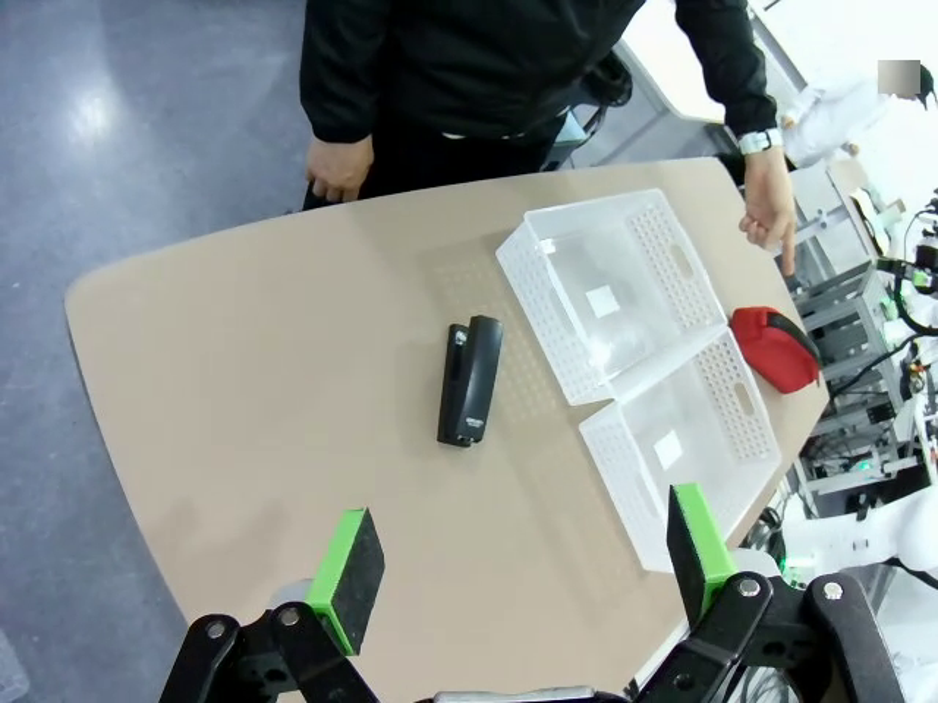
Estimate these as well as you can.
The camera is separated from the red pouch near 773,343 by 77 cm.
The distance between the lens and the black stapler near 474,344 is 47 cm.
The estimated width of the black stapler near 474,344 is 5 cm.
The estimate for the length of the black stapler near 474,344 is 12 cm.
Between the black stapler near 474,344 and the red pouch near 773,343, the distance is 58 cm.
